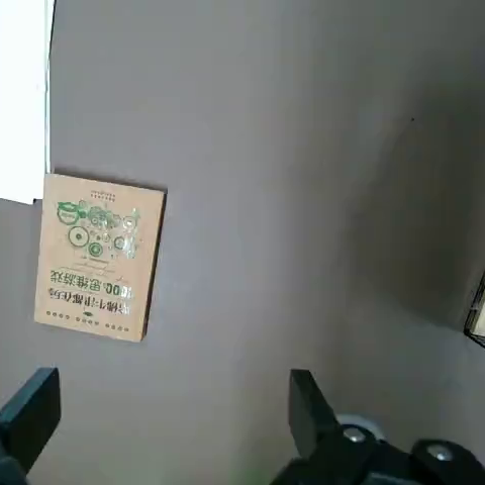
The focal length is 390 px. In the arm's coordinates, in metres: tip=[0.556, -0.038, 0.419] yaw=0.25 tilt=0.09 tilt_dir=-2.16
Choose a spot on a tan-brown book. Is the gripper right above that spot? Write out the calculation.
Tan-brown book: pixel (100, 226)
Where the gripper would land: (215, 230)
Error right in the image ≈ -0.166 m
Error up in the image ≈ 0.005 m
Image right, in the arm's axes = (cos(yaw), sin(yaw)) = (cos(0.25), sin(0.25)) = (0.969, 0.247)
Image up, in the arm's axes = (-sin(yaw), cos(yaw)) = (-0.247, 0.969)
Move = error right × image right + error up × image up = -0.166 × (0.969, 0.247) + 0.005 × (-0.247, 0.969) = (-0.162, -0.036) m
Target = tip + move = (0.556, -0.038) + (-0.162, -0.036) = (0.394, -0.074) m
Distance to move = √((-0.162)² + (-0.036)²) = 0.166 m
Lined up (within 0.02 m)? 0.166 ≥ 0.02, so no
